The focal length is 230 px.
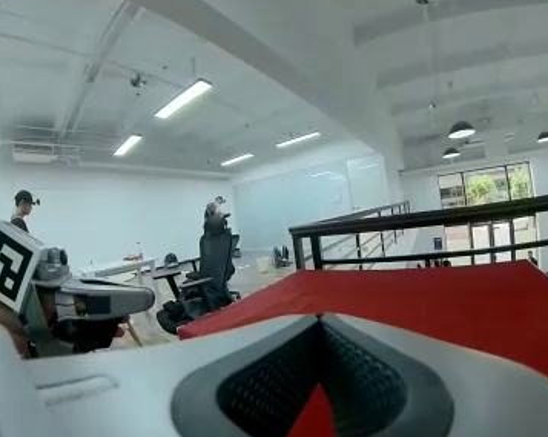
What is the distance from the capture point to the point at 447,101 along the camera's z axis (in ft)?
12.959

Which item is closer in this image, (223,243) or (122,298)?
(122,298)

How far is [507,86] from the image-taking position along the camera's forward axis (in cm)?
296.4

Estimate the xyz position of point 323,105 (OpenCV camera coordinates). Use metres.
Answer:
(0.476, -1.173, 2.189)

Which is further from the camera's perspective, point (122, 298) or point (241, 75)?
point (241, 75)

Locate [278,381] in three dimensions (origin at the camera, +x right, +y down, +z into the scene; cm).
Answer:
(0.0, 6.6, 8.5)

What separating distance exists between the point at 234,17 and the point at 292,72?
656 millimetres

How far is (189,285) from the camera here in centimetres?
155.4

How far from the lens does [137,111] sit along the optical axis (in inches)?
174.61

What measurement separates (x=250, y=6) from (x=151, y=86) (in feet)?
11.398

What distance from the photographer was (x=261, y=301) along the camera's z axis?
972 millimetres

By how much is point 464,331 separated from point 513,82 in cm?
611.4

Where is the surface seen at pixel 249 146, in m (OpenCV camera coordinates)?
(-0.783, -2.167, 6.910)

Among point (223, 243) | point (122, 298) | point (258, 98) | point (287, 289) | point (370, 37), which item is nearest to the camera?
point (122, 298)

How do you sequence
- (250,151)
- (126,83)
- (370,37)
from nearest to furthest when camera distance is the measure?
(370,37) < (126,83) < (250,151)

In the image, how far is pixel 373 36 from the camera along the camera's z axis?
2633mm

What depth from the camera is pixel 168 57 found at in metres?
3.061

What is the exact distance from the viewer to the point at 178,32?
2.601 metres

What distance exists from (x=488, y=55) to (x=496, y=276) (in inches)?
185.43

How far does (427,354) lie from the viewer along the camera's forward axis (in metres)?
0.064

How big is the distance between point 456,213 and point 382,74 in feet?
13.447

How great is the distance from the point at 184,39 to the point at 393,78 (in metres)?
3.760
